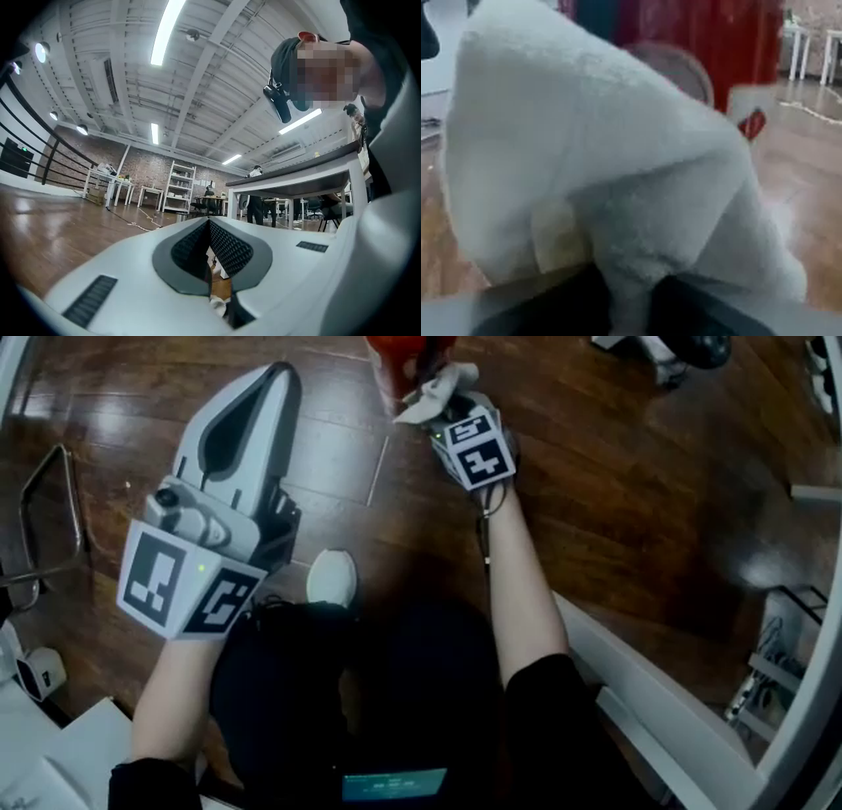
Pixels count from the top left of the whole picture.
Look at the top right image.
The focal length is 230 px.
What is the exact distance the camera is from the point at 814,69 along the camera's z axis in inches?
119.70

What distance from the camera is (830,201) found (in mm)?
511

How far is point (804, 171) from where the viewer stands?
0.653m

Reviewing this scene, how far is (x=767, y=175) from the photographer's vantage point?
0.653m

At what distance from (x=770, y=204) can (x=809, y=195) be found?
0.448 feet

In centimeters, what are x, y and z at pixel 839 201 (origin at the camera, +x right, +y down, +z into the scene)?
(54.7, 10.0, 50.7)

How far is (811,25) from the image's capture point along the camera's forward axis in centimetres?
279.8

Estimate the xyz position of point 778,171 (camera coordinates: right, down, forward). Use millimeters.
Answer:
(454, 19, 664)

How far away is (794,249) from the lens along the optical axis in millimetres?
401

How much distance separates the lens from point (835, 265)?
0.349m

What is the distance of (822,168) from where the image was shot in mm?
658

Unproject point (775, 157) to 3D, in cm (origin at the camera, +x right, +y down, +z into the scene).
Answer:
(49.8, -2.8, 74.4)

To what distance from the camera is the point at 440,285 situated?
0.329 metres
